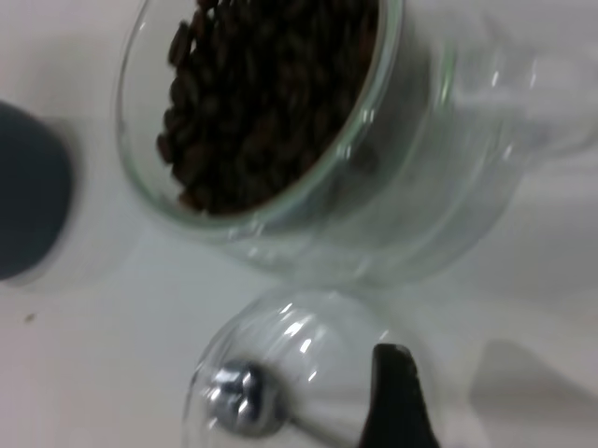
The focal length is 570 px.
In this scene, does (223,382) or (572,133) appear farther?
(223,382)

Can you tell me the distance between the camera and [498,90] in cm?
18.2

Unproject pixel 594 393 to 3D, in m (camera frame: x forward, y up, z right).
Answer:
(0.157, -0.045, 0.082)

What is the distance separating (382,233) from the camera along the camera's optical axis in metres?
0.194

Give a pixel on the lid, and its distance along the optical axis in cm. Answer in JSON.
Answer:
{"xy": [281, 374], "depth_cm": 21.0}

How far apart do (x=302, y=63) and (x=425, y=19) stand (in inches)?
2.84

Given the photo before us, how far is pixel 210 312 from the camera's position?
0.765 ft

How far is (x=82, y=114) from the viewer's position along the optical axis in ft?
0.999

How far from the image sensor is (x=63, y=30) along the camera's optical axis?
13.05 inches

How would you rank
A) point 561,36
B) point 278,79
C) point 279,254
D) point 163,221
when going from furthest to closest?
point 163,221
point 279,254
point 561,36
point 278,79

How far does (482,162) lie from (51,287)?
0.219 metres

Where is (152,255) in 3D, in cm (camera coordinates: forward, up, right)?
(25.7, -1.2, -6.4)

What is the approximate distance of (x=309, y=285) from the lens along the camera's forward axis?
0.210 m

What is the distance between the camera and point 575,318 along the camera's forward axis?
0.536 ft

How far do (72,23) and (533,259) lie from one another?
0.923 ft

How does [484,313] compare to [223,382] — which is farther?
[223,382]

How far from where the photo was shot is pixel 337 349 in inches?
7.86

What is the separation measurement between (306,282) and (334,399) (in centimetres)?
4.3
